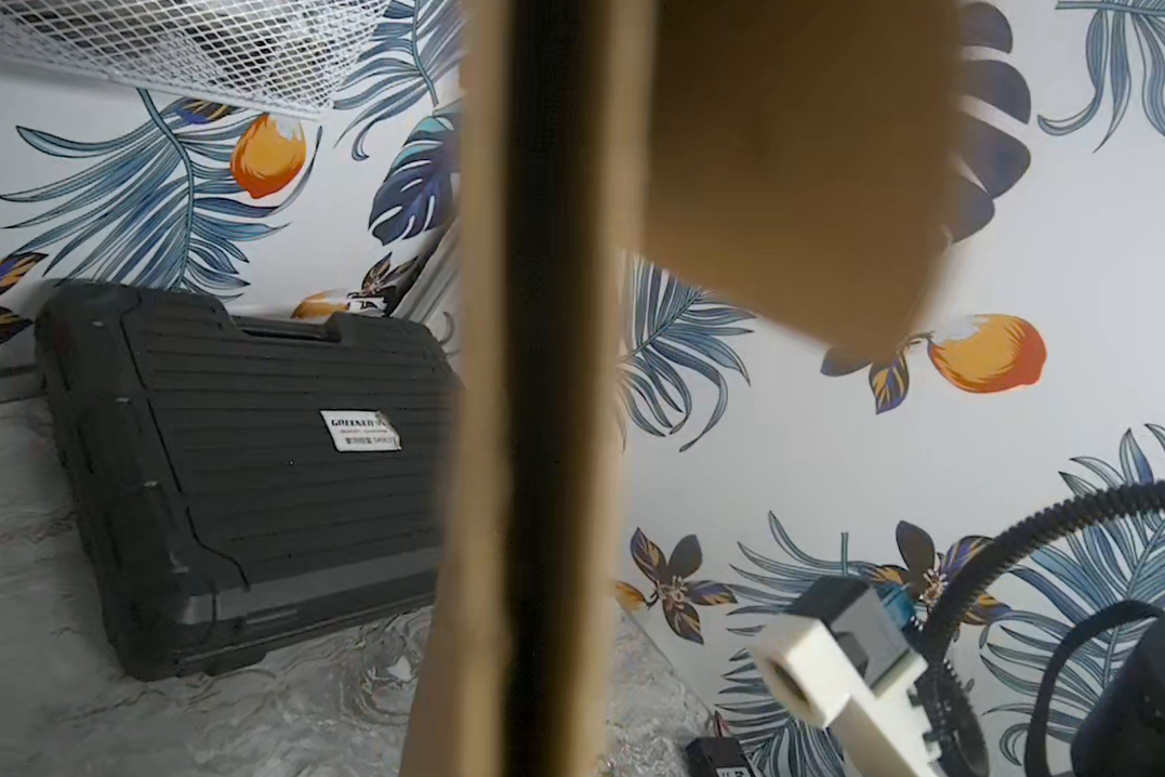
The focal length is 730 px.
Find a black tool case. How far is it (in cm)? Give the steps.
Position in the image: (247, 439)
Endpoints: (218, 672), (248, 318)
Size in the image = sqrt((248 - 218)^2 + (672 - 318)^2) = 355 px
Physical size ≈ 27.0 cm
Distance = focal length * physical size / size in the image = 730 * 27.0 / 355 = 55.5 cm
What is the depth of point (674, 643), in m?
0.873
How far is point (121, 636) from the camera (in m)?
0.428
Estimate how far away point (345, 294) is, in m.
0.876
